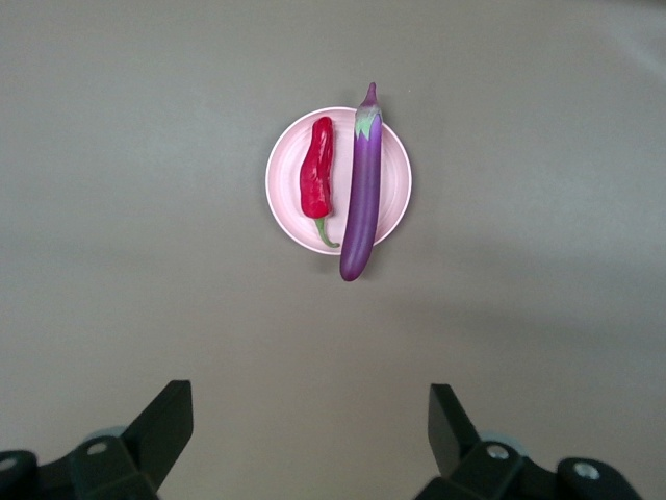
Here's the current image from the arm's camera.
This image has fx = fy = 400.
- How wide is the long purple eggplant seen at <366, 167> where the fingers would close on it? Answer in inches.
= 1.4
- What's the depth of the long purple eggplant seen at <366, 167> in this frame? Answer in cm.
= 50.7
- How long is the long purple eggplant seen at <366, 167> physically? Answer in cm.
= 24.9
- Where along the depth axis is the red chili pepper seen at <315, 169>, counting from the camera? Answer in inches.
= 20.9
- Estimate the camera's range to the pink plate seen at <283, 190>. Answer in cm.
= 56.6
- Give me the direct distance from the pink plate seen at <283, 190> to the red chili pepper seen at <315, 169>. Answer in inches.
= 2.4
